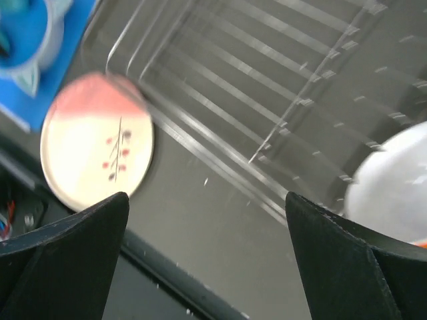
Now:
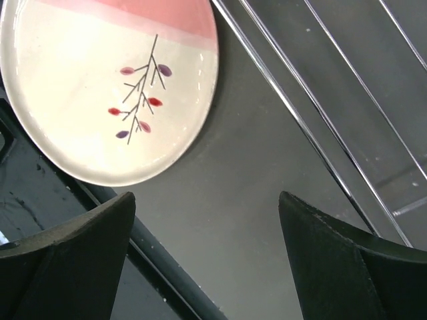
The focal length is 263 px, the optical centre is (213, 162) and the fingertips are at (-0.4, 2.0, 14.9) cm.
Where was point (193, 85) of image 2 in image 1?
[142, 135]
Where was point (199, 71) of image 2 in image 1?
[144, 127]
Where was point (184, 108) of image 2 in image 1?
[140, 149]
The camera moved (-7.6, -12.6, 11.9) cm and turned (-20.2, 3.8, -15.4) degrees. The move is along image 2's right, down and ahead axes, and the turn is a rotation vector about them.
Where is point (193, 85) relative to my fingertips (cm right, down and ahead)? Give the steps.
Match in image 1: (142, 135)
Lens distortion: small
Corrected for the turn = (142, 135) rotated by (20.2, -3.8, 15.4) degrees = (138, 8)
Shift in y = 8 - 85 = -77 px
Pixels from centre = 8 - 162 = -154 px
Depth = (focal length * move down - pixels from centre * move ahead) / shift = (263 * (-12.6) - (-154) * 11.9) / (-77) = (-3313.8 - (-1832.6)) / (-77) = -1481.2 / (-77) = 19.2 cm
Right of the camera = (x - centre x) * depth / focal length = (193 - 213) * 19.2 / 263 = -1.5 cm
Down from the camera = (y - centre y) * depth / focal length = (85 - 162) * 19.2 / 263 = -5.6 cm
From the fingertips = (right, down, depth) - fingertips = (-1.5, -5.6, 19.2) - (-0.4, 2.0, 14.9) = (-1.1, -7.6, 4.3) cm
Between the fingers? no
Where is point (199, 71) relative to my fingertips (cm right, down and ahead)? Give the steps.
Match in image 1: (144, 127)
Lens distortion: small
Corrected for the turn = (144, 127) rotated by (20.2, -3.8, 15.4) degrees = (142, -1)
Shift in y = -1 - 71 = -72 px
Pixels from centre = -1 - 162 = -163 px
Depth = (focal length * move down - pixels from centre * move ahead) / shift = (263 * (-12.6) - (-163) * 11.9) / (-72) = (-3313.8 - (-1939.7)) / (-72) = -1374.1 / (-72) = 19.1 cm
Right of the camera = (x - centre x) * depth / focal length = (199 - 213) * 19.1 / 263 = -1.0 cm
Down from the camera = (y - centre y) * depth / focal length = (71 - 162) * 19.1 / 263 = -6.6 cm
From the fingertips = (right, down, depth) - fingertips = (-1.0, -6.6, 19.1) - (-0.4, 2.0, 14.9) = (-0.6, -8.6, 4.2) cm
Between the fingers? no
